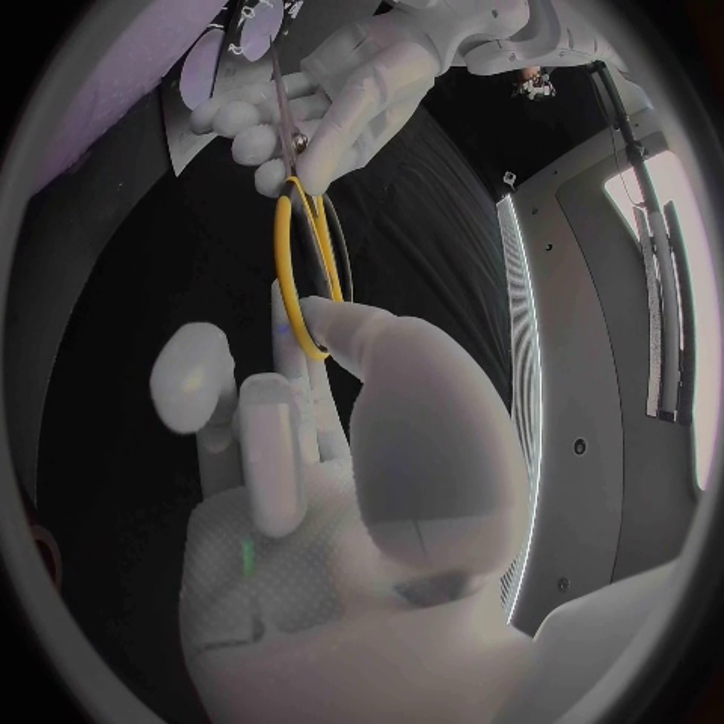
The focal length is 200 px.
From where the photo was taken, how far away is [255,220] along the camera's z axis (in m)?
0.482

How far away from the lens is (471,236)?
1222mm

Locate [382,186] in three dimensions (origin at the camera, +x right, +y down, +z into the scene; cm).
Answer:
(11.6, -63.1, 78.4)

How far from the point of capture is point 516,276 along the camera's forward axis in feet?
4.606

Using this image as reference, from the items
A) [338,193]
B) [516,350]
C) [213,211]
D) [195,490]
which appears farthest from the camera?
[516,350]

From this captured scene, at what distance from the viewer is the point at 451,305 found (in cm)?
91.9

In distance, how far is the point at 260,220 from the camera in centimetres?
48.9

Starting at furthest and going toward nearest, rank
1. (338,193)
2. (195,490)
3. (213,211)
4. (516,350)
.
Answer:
(516,350) → (338,193) → (213,211) → (195,490)

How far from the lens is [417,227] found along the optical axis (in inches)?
34.10

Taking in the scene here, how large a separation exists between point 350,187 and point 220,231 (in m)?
0.499

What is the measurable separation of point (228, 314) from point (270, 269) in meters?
0.149

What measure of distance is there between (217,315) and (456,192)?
1.676 meters

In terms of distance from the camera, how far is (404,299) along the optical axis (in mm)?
743

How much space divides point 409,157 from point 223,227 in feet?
3.672

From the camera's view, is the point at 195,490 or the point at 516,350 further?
the point at 516,350

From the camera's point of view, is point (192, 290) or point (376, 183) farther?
point (376, 183)

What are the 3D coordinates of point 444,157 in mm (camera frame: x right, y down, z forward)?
(748, -1391, 1305)

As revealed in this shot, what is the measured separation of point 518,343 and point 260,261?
1.650 metres

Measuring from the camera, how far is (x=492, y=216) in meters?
1.668

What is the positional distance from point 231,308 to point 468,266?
1252 mm

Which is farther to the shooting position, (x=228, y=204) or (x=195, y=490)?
(x=228, y=204)

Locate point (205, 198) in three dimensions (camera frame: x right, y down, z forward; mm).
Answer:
(-427, -369, 409)

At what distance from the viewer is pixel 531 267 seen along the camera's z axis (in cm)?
130.0
